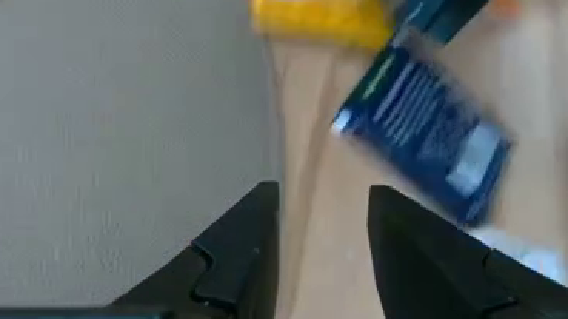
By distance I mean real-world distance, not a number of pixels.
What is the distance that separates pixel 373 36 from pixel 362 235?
8.8cm

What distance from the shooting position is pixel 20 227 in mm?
137

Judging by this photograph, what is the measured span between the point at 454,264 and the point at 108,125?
0.121 metres

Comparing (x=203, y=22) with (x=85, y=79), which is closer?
(x=85, y=79)

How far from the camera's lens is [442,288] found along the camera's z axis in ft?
0.236

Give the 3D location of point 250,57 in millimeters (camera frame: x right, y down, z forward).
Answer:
(-13, -40, 194)

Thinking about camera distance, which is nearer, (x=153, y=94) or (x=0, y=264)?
(x=0, y=264)

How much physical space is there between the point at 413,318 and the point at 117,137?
11.0 cm

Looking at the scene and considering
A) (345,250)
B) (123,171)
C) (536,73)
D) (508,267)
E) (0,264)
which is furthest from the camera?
(536,73)

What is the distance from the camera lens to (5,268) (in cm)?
13.2

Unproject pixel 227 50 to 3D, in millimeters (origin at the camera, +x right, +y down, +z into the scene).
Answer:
(-22, -42, 190)

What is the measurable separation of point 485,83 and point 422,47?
1.80 inches

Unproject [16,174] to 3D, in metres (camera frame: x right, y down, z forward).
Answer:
(-0.075, 0.004, 0.141)

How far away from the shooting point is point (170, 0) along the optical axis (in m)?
0.187

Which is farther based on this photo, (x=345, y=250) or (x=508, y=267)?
(x=345, y=250)

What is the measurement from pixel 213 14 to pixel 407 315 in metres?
0.145

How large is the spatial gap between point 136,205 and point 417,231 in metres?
0.097

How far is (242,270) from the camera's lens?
68mm

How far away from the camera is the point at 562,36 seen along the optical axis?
1.056ft

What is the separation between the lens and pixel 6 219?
13.6cm

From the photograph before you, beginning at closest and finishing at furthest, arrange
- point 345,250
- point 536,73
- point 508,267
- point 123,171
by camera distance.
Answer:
1. point 508,267
2. point 123,171
3. point 345,250
4. point 536,73

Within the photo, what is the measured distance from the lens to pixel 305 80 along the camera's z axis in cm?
20.2

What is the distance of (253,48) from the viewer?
0.196 meters
